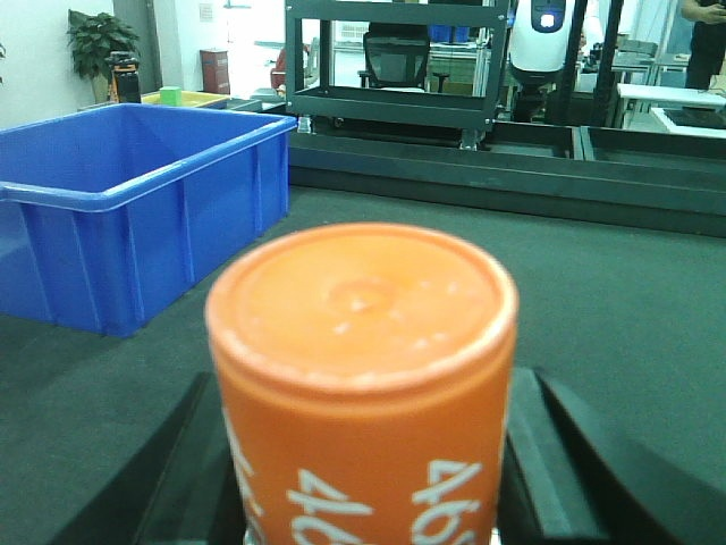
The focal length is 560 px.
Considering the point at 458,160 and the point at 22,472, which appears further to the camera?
the point at 458,160

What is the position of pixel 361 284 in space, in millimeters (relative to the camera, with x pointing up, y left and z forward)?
(-5, 0, 83)

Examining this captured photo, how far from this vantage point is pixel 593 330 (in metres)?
0.679

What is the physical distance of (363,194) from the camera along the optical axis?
1144 mm

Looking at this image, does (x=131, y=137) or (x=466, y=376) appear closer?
(x=466, y=376)

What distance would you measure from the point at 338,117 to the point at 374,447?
6.202ft

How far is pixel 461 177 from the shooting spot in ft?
3.500

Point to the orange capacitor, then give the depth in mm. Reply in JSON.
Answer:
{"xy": [361, 308], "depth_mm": 79}

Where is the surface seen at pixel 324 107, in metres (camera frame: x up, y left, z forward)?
(0.497, 0.124, 1.902)

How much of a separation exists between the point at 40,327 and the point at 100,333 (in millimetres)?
83

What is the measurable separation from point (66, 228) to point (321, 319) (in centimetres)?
57.8

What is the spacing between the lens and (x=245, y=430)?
0.239 ft

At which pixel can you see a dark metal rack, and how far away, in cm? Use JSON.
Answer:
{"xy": [397, 108], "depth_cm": 181.5}

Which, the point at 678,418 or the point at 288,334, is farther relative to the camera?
the point at 678,418

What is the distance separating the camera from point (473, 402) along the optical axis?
7.1 centimetres

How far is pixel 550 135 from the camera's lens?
5.852 ft

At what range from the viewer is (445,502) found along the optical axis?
7.6 cm

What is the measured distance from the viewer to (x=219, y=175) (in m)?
0.777

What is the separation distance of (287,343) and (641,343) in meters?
0.676
